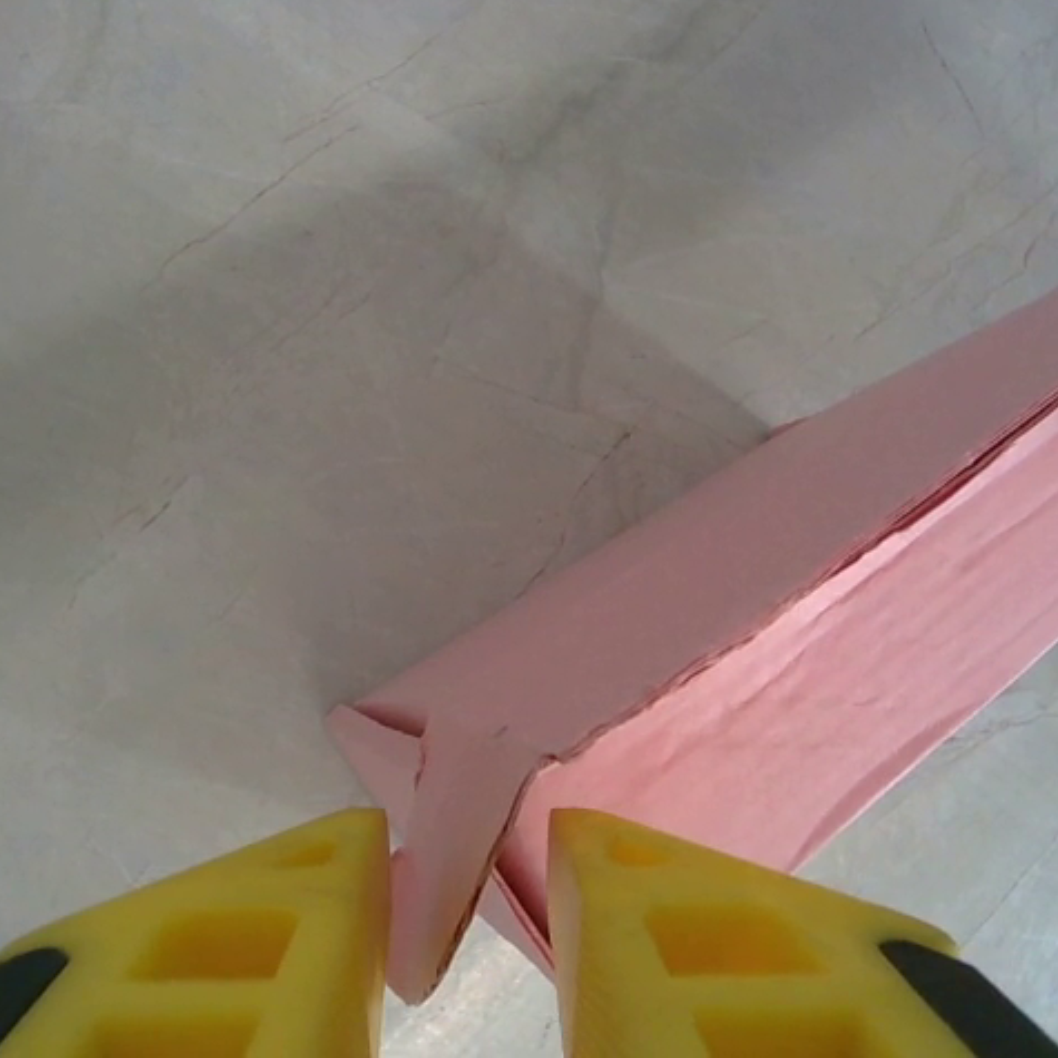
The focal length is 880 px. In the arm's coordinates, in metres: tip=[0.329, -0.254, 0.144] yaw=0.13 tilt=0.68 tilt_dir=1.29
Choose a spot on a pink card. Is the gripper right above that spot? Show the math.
Pink card: at (892, 606)
Spot straight below the gripper: (450, 845)
Offset right in the image: about 0.076 m
Offset up in the image: about 0.029 m
Image right, in the arm's axes = (cos(yaw), sin(yaw)) = (cos(0.13), sin(0.13)) = (0.992, 0.130)
Image up, in the arm's axes = (-sin(yaw), cos(yaw)) = (-0.130, 0.992)
Move = offset right * image right + offset up * image up = 0.076 * (0.992, 0.130) + 0.029 * (-0.130, 0.992) = (0.072, 0.039) m
New position = tip + move = (0.329, -0.254) + (0.072, 0.039) = (0.401, -0.215) m
Distance to move = sqrt(0.072^2 + 0.039^2) = 0.082 m
Lined up (within 0.02 m)? 0.082 >= 0.02, so no
